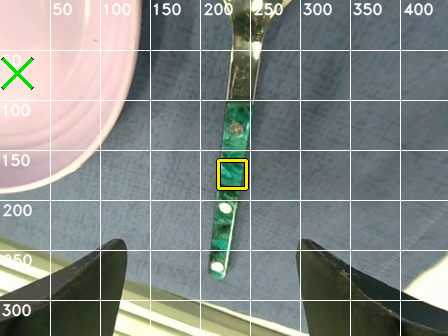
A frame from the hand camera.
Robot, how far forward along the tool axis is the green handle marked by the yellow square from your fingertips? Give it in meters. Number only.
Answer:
0.042
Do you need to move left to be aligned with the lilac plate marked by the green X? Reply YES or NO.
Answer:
YES
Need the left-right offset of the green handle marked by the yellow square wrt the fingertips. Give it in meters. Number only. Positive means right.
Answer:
0.010
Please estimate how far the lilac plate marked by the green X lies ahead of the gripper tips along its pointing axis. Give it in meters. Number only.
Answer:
0.071
